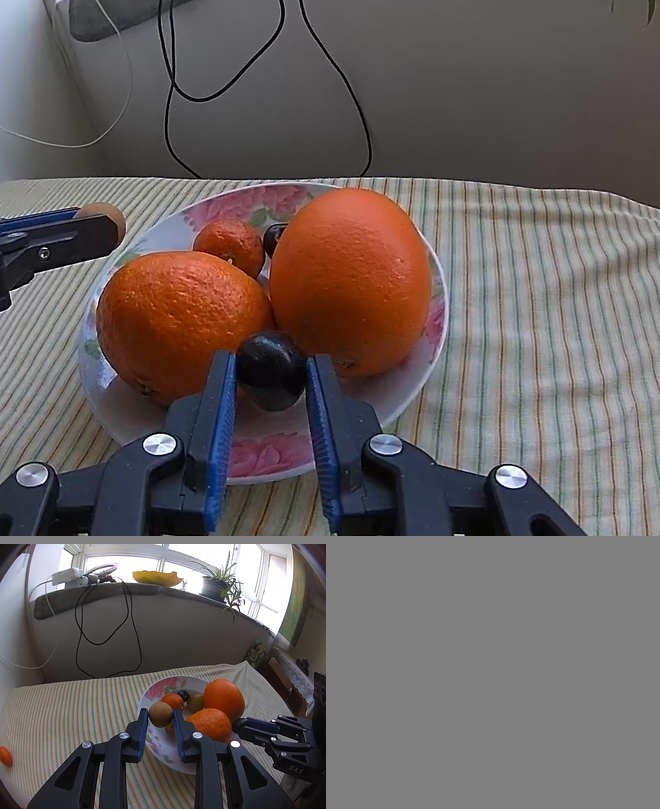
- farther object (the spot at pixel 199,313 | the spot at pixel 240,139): spot at pixel 240,139
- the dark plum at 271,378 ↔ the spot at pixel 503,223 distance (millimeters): 199
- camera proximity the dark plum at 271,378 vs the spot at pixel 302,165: dark plum at 271,378
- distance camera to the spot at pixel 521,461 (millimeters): 149
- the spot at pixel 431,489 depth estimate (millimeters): 67
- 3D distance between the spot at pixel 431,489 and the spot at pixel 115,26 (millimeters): 571
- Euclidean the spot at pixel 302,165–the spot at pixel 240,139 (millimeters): 86
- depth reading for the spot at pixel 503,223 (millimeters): 253
